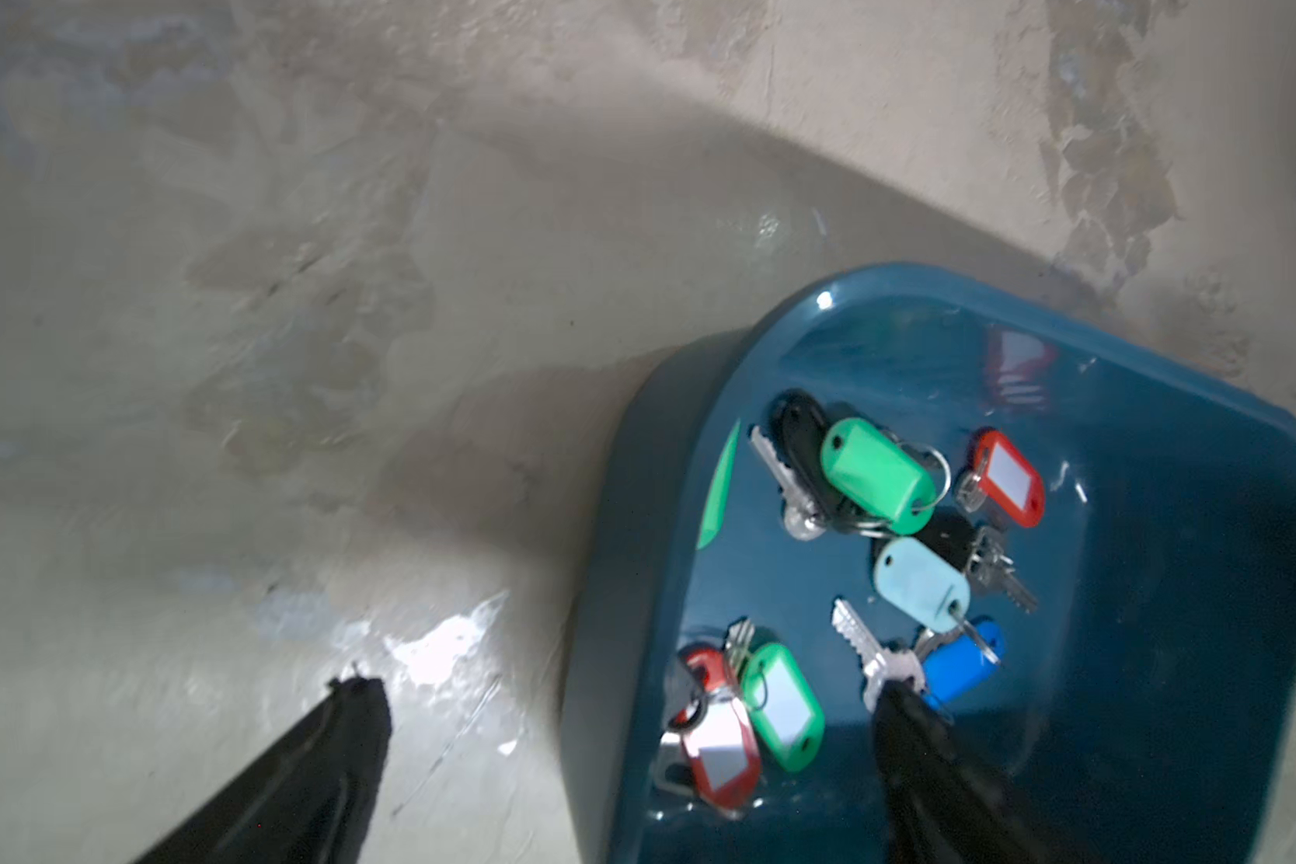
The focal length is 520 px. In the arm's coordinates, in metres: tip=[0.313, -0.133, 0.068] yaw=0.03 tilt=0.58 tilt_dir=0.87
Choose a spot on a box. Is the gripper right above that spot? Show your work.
Box: at (1197, 538)
Going straight down, the gripper lands at: (555, 597)
Error right in the picture ≈ 0.236 m
Error up in the picture ≈ -0.001 m
Picture right, in the arm's axes = (cos(yaw), sin(yaw)) = (cos(0.03), sin(0.03)) = (1.000, 0.030)
Picture up, in the arm's axes = (-sin(yaw), cos(yaw)) = (-0.030, 1.000)
Move = error right × picture right + error up × picture up = 0.236 × (1.000, 0.030) + (-0.001) × (-0.030, 1.000) = (0.236, 0.006) m
Target = tip + move = (0.313, -0.133) + (0.236, 0.006) = (0.549, -0.127) m
Length of the move = √(0.236² + 0.006²) = 0.236 m
Lined up (within 0.02 m)? 0.236 ≥ 0.02, so no
